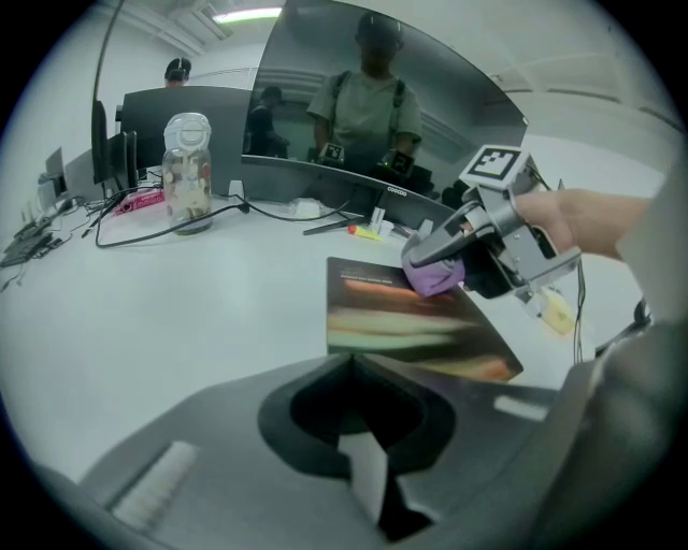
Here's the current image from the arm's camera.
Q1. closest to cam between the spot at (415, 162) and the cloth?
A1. The cloth, I think.

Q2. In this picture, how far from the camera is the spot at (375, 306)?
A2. I'd say 171 mm.

